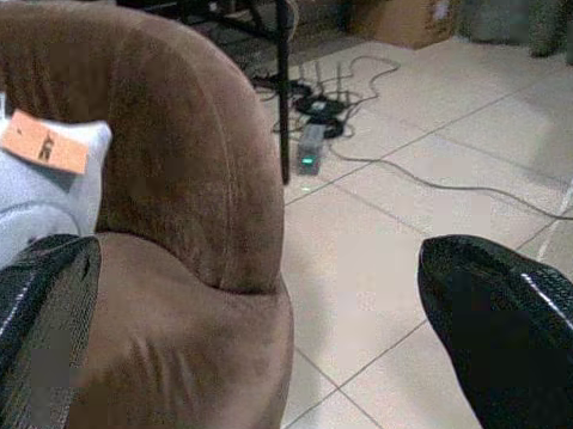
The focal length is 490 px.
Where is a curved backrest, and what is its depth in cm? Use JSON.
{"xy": [191, 184], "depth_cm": 65.5}
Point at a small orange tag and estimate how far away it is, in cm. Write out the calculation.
Position in the image: (29, 140)
Edge pixels: (7, 127), (85, 166)
Size in pixels = sqrt((85 - 7)**2 + (166 - 127)**2) = 87 px
Real size ~ 6.0 cm
Distance = focal length * real size / size in pixels = 490 * 6.0 / 87 = 33.8 cm
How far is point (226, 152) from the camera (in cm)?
62.3
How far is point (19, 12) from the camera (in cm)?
78.7
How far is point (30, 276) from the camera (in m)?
0.07
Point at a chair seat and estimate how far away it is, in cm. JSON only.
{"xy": [183, 381], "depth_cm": 57.3}
